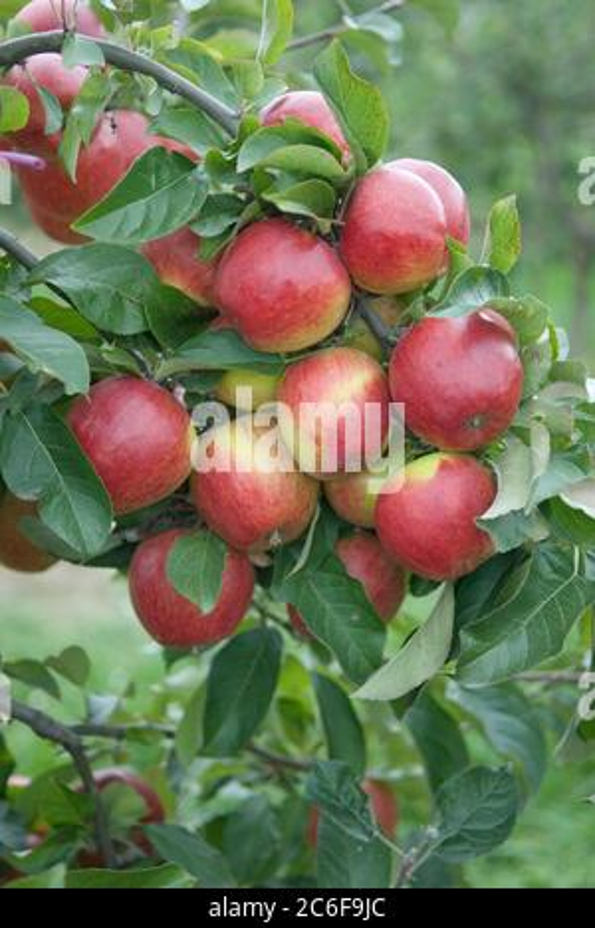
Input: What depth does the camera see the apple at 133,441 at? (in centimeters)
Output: about 121.8 centimeters
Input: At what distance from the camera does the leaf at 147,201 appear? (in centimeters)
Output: about 119.6 centimeters
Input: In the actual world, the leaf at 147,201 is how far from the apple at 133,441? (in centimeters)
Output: about 13.2 centimeters
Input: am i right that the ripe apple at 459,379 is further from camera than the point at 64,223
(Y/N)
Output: N
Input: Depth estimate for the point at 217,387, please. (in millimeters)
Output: about 1254 millimeters
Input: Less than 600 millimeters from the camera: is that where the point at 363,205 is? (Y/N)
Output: N
